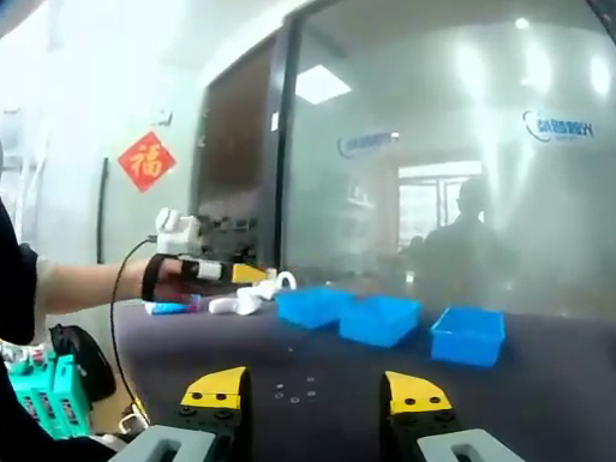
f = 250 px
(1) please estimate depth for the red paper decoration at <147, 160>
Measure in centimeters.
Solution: Approx. 148.6 cm
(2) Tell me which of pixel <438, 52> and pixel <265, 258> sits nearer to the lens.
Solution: Pixel <438, 52>
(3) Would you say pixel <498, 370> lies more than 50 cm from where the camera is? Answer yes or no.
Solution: No
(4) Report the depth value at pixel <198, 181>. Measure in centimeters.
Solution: Approx. 176.3 cm
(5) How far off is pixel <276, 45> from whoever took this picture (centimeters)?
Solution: Approx. 114.0 cm
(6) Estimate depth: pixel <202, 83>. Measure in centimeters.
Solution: Approx. 172.1 cm
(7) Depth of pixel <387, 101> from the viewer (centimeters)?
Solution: Approx. 76.8 cm
